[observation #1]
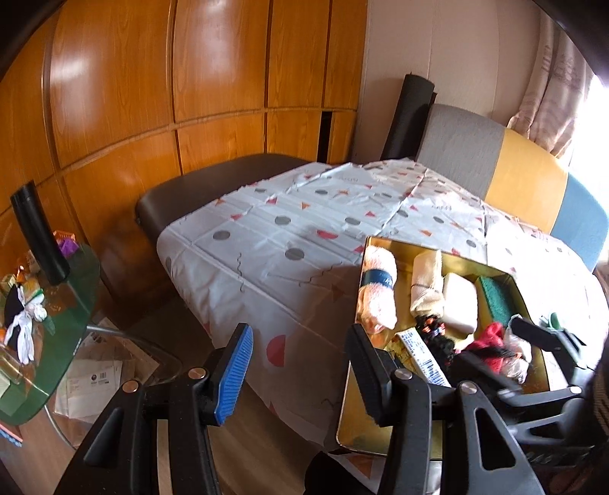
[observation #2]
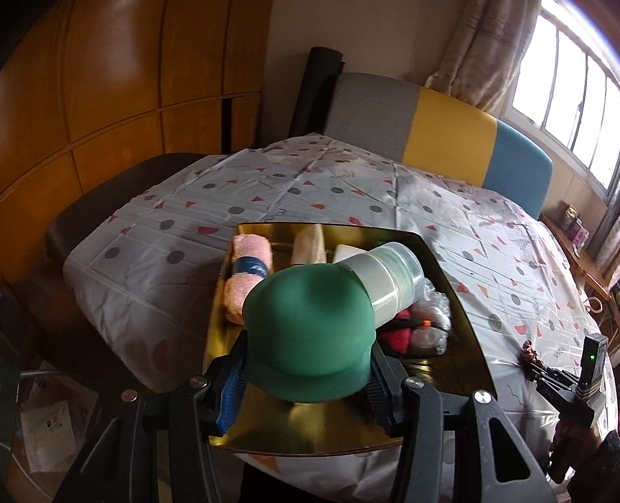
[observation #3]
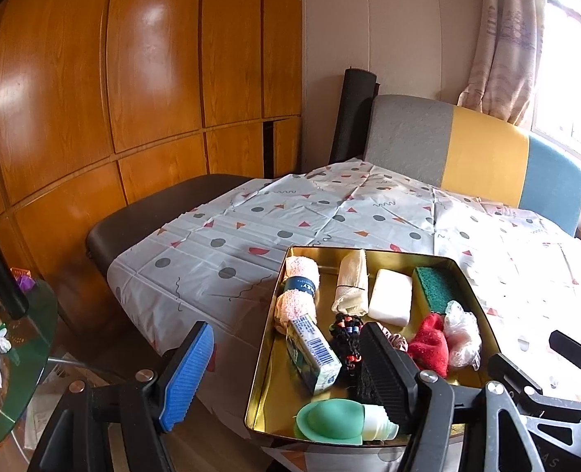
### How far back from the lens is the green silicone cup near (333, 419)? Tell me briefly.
Around 170 mm.

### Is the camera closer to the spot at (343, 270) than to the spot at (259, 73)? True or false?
True.

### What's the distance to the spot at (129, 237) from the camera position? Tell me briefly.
About 519 mm from the camera.

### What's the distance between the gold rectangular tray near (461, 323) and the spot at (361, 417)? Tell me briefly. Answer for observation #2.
About 160 mm.

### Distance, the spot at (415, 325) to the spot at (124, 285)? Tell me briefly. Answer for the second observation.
Just about 382 mm.

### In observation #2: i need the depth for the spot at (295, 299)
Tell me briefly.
Somewhere near 96 mm.

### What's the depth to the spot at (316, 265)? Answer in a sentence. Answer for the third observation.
It's 366 mm away.

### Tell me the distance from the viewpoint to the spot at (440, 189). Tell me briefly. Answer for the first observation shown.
624 mm, roughly.

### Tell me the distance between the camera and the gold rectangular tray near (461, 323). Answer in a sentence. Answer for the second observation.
The depth is 240 mm.

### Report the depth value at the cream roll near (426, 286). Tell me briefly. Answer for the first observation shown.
Roughly 277 mm from the viewpoint.

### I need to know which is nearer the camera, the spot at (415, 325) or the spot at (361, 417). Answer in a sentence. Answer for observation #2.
The spot at (361, 417) is closer.

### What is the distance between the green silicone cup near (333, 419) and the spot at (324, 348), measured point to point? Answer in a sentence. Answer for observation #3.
The distance is about 71 mm.

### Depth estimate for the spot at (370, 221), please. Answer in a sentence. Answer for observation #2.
That's 459 mm.

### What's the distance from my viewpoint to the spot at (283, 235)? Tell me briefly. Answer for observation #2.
348 mm from the camera.

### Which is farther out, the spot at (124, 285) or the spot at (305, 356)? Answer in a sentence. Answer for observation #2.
The spot at (124, 285) is more distant.

